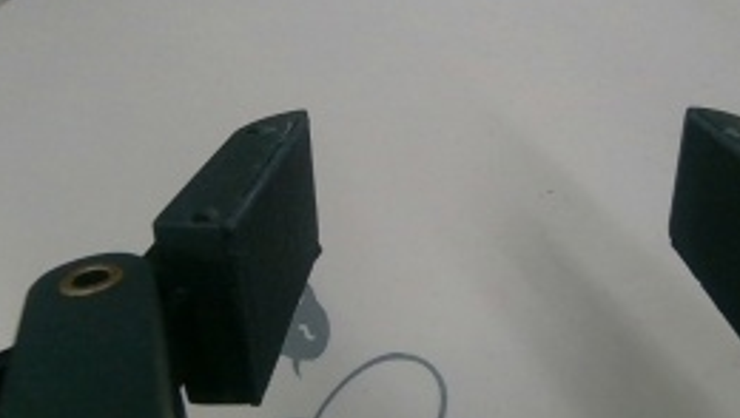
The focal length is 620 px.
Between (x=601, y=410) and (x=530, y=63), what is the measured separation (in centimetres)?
10.1

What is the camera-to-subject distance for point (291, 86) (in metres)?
0.212

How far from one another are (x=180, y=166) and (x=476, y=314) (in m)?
0.113

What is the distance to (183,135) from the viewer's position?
0.219m

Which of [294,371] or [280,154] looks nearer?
[280,154]

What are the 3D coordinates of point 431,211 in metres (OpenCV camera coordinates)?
(0.017, 0.001, 0.171)

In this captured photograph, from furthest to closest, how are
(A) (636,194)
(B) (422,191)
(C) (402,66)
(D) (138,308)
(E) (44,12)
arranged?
(E) (44,12) → (C) (402,66) → (B) (422,191) → (A) (636,194) → (D) (138,308)

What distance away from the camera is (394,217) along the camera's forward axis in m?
0.175

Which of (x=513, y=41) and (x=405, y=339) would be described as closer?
(x=405, y=339)

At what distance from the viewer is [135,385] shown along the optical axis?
2.39 inches

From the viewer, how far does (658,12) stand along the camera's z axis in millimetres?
174

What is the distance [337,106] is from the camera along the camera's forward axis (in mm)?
201

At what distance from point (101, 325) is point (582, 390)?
0.347ft

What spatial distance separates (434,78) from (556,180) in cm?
5.5

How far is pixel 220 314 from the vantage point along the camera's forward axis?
0.252ft

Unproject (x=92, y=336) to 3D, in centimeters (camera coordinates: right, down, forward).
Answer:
(-2.7, 1.3, 6.7)

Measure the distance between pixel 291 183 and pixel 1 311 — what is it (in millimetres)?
157

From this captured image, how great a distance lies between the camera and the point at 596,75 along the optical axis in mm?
172

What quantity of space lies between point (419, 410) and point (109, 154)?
0.144 metres

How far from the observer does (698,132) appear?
0.292ft

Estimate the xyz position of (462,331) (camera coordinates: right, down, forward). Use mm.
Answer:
(23, 30, 153)

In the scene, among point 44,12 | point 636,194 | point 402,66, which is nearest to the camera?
point 636,194
